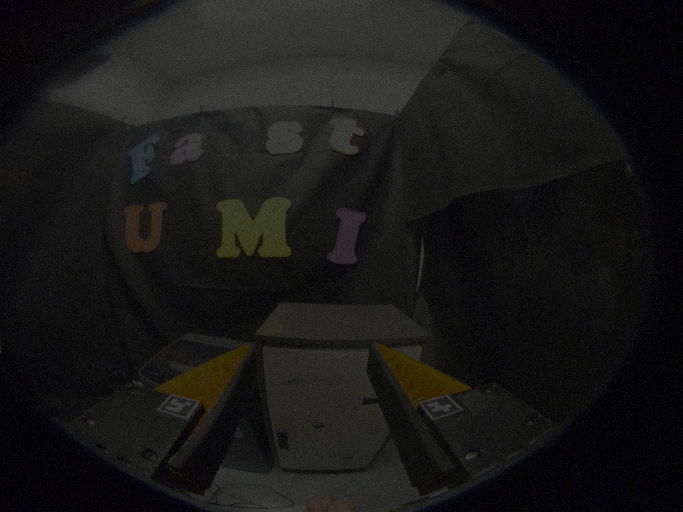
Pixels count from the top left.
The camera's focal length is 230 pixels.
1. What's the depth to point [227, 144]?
~703 mm
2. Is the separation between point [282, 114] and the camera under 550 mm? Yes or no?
no
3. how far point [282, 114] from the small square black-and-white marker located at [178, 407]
~1025 mm
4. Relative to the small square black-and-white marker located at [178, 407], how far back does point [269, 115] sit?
~680 mm
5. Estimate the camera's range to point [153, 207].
~649 mm
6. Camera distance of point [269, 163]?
~736 mm
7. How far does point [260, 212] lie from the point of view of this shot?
~729 mm
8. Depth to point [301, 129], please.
~764 mm
